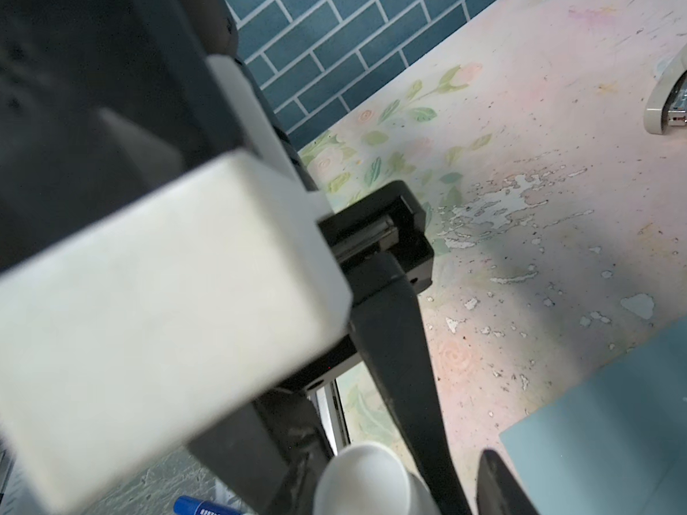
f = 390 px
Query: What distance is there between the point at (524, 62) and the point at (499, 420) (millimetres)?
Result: 404
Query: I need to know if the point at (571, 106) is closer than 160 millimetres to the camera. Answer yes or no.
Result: no
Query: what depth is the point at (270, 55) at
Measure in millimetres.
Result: 618
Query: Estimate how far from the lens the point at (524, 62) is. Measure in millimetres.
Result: 461
